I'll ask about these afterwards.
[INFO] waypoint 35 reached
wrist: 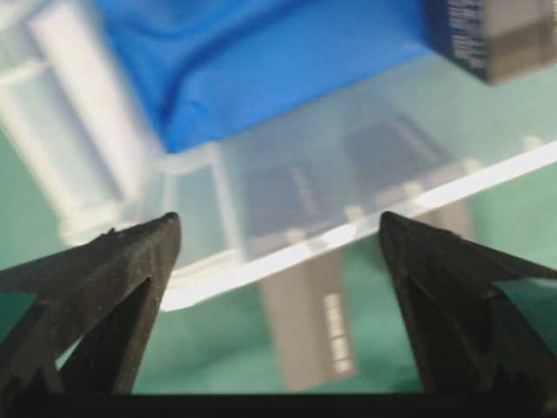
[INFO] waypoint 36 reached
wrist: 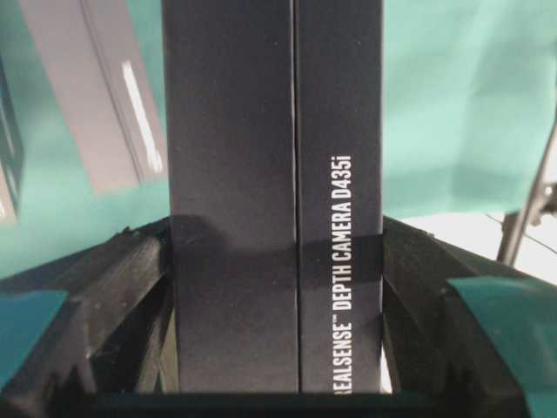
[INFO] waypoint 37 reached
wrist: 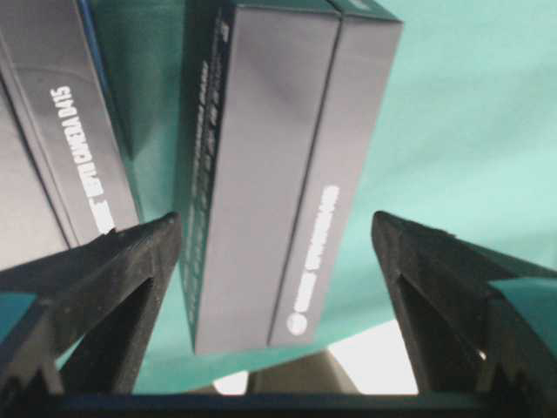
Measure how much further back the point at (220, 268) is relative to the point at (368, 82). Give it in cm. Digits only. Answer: 2.9
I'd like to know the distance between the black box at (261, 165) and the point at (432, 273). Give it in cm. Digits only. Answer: 8.3
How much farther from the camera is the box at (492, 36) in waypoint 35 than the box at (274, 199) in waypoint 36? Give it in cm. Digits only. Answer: 13.7
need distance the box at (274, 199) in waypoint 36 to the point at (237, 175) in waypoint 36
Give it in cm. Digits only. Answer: 1.1
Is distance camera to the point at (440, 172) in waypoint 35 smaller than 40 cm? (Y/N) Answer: Y
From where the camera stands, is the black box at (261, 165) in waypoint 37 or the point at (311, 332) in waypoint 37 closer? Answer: black box at (261, 165) in waypoint 37
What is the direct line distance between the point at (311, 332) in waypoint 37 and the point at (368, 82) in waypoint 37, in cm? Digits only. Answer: 11.4
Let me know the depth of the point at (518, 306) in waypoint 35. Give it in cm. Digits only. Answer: 9.1
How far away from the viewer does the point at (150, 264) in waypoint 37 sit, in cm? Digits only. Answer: 13.9
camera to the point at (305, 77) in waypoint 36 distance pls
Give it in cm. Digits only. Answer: 13.1
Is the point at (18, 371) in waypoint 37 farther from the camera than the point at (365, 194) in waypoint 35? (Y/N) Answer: N
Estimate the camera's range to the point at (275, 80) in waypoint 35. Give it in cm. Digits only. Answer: 37.0
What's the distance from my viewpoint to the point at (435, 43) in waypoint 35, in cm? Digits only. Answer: 34.7
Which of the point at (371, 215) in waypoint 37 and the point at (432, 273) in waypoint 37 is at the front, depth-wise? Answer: point at (432, 273) in waypoint 37
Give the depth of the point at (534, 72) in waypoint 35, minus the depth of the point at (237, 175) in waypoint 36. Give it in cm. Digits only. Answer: 14.8
